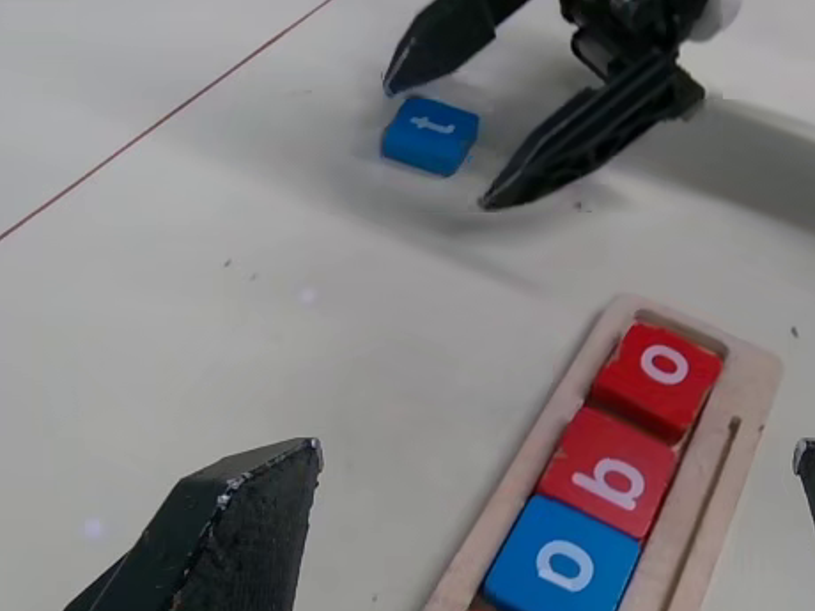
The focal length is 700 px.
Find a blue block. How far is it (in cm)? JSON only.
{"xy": [560, 571], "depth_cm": 17.2}
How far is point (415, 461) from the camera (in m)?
0.198
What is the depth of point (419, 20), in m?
0.267
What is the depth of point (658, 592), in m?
0.178
